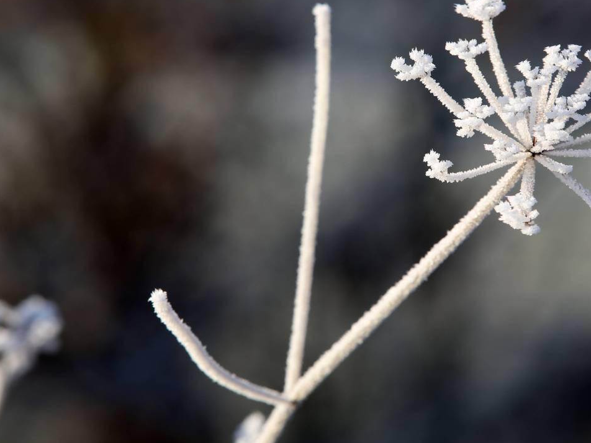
Q1. Let me know the depth of the slender curved branch at [206, 358].
A1. The camera is 179 mm from the slender curved branch at [206, 358].

Q2. Camera distance of the thin side branch at [310, 198]?
A2. About 186 mm.

Q3. Pick the farther one: point [511, 151] or point [15, 327].
A3. I'd go with point [15, 327].

